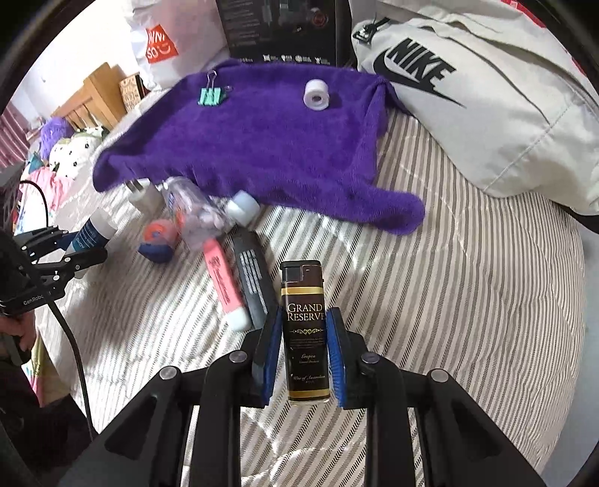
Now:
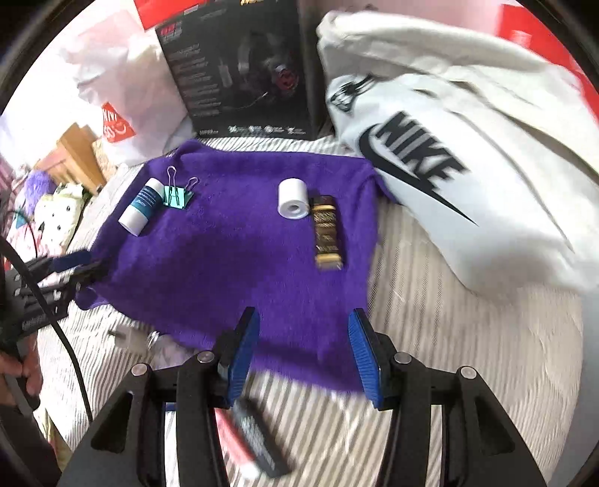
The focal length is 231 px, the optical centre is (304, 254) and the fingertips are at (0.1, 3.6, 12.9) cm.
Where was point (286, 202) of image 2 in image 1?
[310, 92]
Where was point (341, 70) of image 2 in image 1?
[364, 15]
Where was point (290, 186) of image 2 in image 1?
[315, 83]
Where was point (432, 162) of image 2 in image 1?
[430, 67]
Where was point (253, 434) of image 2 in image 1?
[249, 272]
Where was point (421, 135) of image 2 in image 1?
[423, 51]
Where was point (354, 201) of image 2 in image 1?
[368, 97]
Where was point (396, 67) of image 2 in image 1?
[406, 13]
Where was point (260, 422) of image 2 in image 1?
[260, 259]
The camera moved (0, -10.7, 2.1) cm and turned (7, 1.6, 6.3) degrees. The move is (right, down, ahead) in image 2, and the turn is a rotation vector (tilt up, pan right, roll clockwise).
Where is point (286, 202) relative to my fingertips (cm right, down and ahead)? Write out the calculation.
In image 1: (310, 92)
Lens distortion: too large to triangulate
Depth ≈ 21.4 cm
Right of the camera = (x − centre x) × depth ÷ focal length = (286 − 304) × 21.4 ÷ 231 = -1.7 cm
Down from the camera = (y − centre y) × depth ÷ focal length = (202 − 254) × 21.4 ÷ 231 = -4.8 cm
From the fingertips = (right, down, depth) − fingertips = (-1.7, -4.8, 21.4) − (0.1, 3.6, 12.9) = (-1.8, -8.4, 8.5) cm
Would the fingertips close on that exact spot? no
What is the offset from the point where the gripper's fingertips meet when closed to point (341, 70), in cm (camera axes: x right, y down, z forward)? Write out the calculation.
In image 1: (364, 15)
Lens distortion: too large to triangulate
Depth ≈ 20.1 cm
Right of the camera ≈ 4.3 cm
Down from the camera ≈ -21.2 cm
From the fingertips = (right, down, depth) − fingertips = (4.3, -21.2, 20.1) − (0.1, 3.6, 12.9) = (4.2, -24.8, 7.2) cm
Would the fingertips close on that exact spot? no
